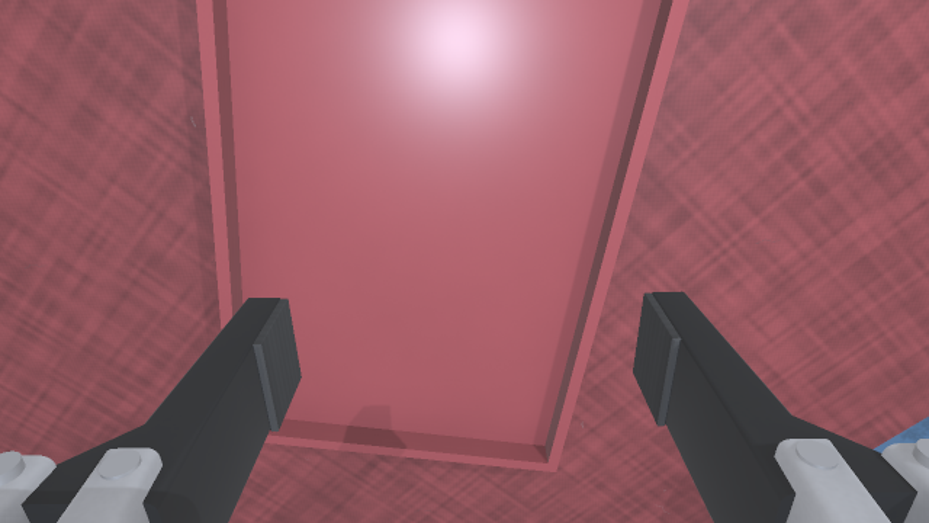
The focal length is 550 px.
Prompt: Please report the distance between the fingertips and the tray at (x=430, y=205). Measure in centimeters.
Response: 9.3 cm.

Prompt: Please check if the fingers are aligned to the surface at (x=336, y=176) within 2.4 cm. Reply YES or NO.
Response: NO.

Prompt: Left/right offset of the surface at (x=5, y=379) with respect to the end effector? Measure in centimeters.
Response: 20.2 cm left.

